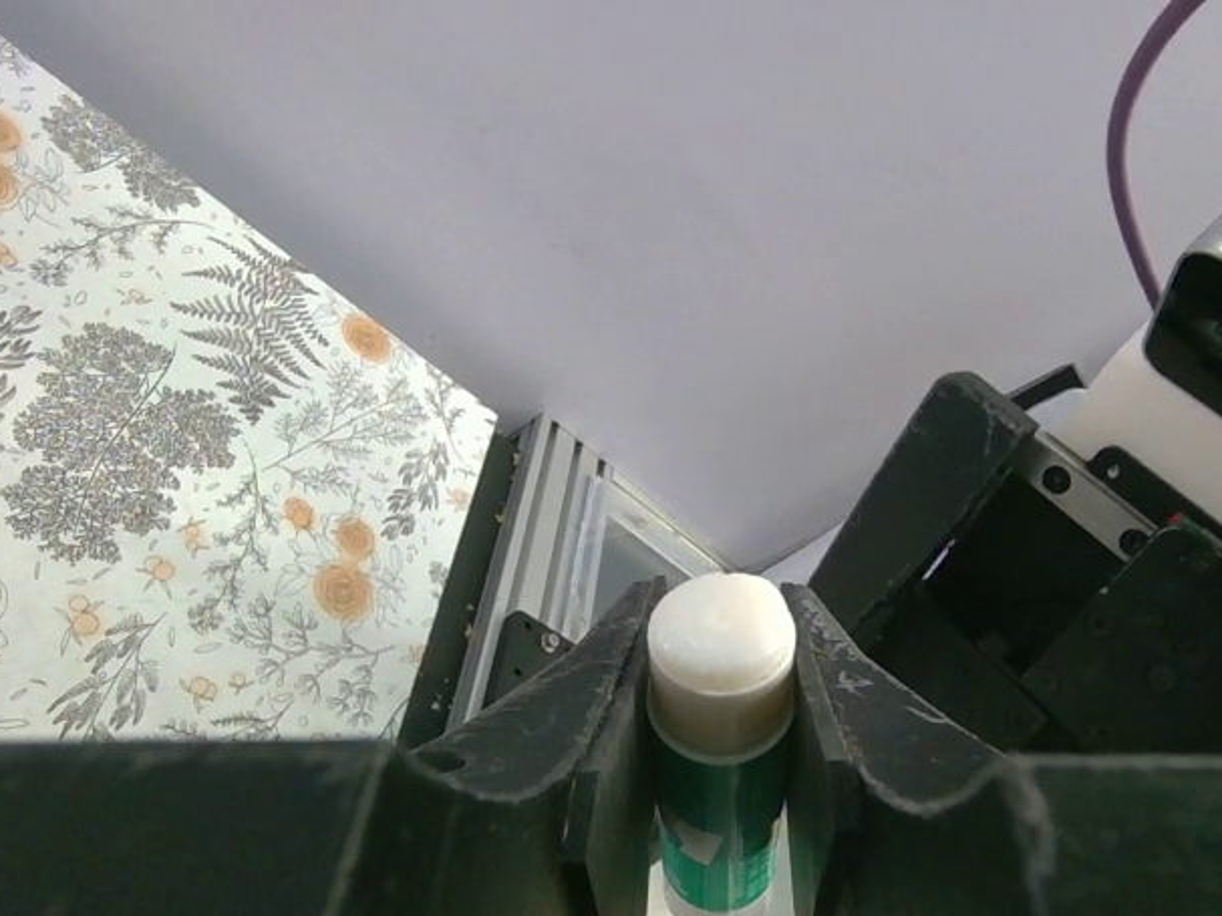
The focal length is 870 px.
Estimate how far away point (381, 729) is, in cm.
51.6
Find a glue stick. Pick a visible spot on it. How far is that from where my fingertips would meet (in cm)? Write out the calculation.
Where the fingertips would meet: pixel (720, 601), depth ≈ 14.9 cm
Glue stick: pixel (719, 629), depth ≈ 9.9 cm
Ahead = object depth - fingertip depth = 9.9 - 14.9 = -5.0 cm
Right of the fingertips ≈ 0.1 cm
Down from the fingertips ≈ -0.3 cm
Straight-line distance = √(ahead² + right² + down²) = √((-5.0)² + 0.1² + (-0.3)²) = 5.0 cm
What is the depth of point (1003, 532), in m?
0.19
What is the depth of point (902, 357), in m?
0.75
